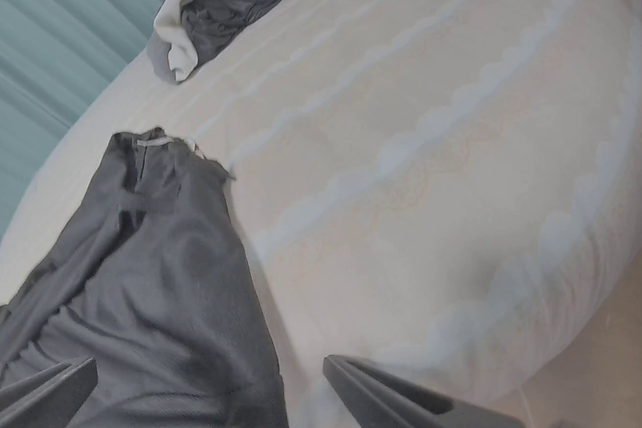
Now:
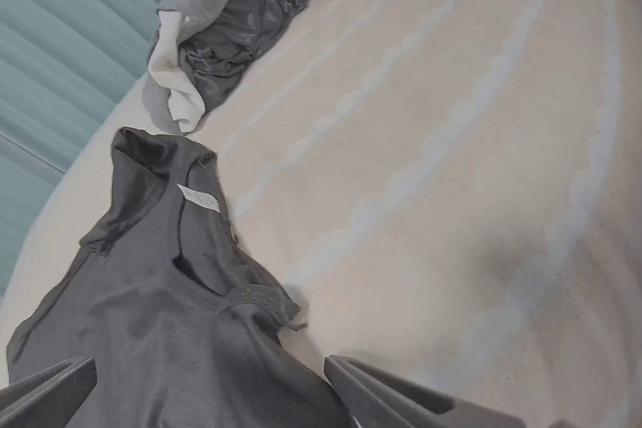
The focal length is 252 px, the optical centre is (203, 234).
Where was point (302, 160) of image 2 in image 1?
[257, 92]
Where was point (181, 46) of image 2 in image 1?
[184, 7]
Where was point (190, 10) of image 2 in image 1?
out of view
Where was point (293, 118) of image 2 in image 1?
[259, 65]
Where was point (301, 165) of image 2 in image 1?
[255, 95]
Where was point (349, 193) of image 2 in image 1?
[281, 109]
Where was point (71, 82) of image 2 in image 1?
[85, 39]
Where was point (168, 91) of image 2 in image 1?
[169, 45]
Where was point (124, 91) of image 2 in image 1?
[136, 51]
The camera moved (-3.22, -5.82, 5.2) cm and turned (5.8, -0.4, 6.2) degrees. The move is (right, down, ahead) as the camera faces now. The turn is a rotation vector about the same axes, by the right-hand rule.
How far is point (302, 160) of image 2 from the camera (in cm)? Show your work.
Match in image 1: (257, 92)
Lens distortion: too large to triangulate
Estimated depth: about 16.4 cm
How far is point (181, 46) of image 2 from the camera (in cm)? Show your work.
Match in image 1: (184, 7)
Lens distortion: too large to triangulate
Estimated depth: about 26.8 cm
